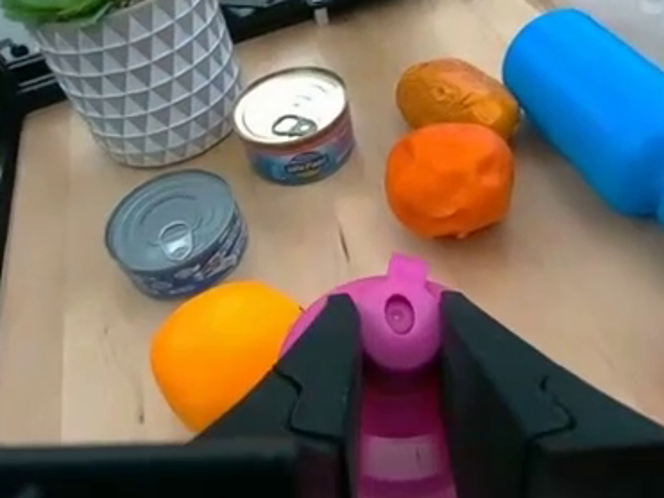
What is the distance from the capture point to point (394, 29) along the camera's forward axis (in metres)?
0.520

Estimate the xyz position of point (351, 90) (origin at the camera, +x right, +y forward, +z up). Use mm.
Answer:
(17, 475, 131)

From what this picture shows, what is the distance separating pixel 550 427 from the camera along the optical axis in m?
0.062

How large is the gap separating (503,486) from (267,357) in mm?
204

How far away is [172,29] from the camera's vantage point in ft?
1.254

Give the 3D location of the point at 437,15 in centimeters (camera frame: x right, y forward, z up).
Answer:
(9.8, 52.1, 21.5)

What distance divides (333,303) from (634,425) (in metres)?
0.051

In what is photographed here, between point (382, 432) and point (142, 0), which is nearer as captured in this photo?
point (382, 432)

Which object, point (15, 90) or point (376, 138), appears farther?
point (15, 90)

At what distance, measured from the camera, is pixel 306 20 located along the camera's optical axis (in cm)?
55.7

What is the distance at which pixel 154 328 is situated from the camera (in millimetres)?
361

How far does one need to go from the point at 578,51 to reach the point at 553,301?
0.508 feet

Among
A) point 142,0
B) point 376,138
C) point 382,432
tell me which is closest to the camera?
point 382,432

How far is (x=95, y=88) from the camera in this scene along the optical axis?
15.62 inches

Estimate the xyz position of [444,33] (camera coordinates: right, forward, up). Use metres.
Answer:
(0.100, 0.503, 0.191)

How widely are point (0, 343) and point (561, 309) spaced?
1.129 feet

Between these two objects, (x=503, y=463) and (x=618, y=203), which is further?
(x=618, y=203)

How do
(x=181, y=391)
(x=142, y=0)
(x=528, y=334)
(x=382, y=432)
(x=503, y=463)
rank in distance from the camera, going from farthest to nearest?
(x=142, y=0) > (x=528, y=334) > (x=181, y=391) > (x=382, y=432) > (x=503, y=463)

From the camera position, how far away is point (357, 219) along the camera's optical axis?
1.260 feet

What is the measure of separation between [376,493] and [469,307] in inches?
1.36

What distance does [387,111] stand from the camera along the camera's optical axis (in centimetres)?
44.7

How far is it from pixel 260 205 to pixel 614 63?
0.796 ft

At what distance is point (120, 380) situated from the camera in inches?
13.46
